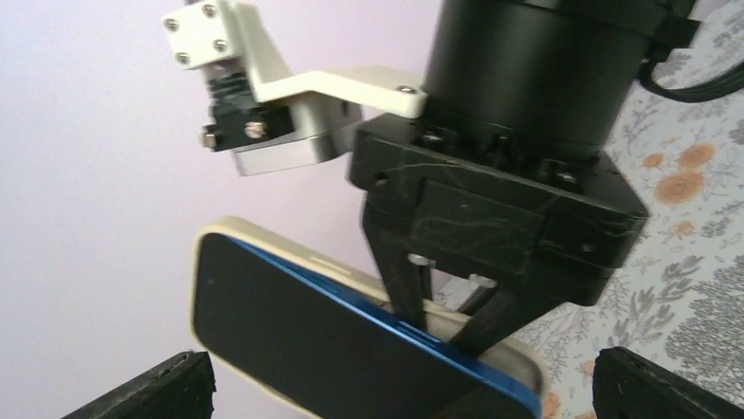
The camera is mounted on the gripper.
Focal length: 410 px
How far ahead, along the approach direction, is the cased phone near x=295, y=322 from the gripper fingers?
0.060 metres
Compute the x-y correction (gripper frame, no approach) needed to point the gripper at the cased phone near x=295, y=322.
left: 0.042 metres; down: 0.034 metres
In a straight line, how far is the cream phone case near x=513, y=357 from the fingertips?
0.074 metres
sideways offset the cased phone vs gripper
left: 0.042 metres
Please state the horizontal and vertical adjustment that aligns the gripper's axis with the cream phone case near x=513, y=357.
right: 0.043 metres; down: 0.039 metres
